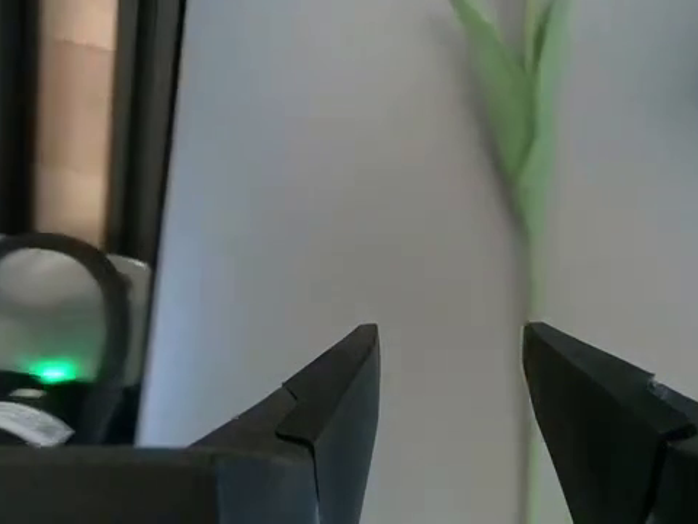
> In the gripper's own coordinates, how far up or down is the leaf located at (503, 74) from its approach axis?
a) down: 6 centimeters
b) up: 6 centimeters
b)
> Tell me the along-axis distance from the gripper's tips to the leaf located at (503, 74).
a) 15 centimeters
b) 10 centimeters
b)
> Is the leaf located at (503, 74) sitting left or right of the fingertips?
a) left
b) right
b)
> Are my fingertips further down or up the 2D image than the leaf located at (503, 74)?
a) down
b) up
a)
